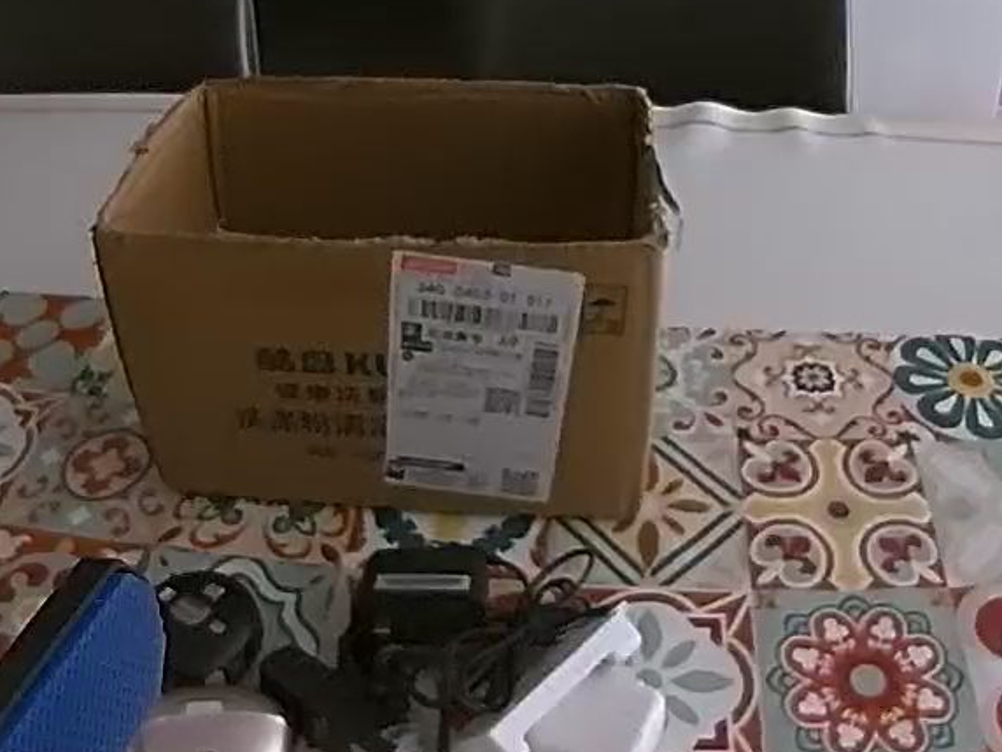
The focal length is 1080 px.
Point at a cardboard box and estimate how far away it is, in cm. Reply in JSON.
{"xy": [256, 242], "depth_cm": 40.8}
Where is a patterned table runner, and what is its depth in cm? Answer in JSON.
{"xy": [850, 526], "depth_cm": 49.3}
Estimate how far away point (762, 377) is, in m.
0.585
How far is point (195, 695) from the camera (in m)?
0.370
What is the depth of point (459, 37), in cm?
103.9
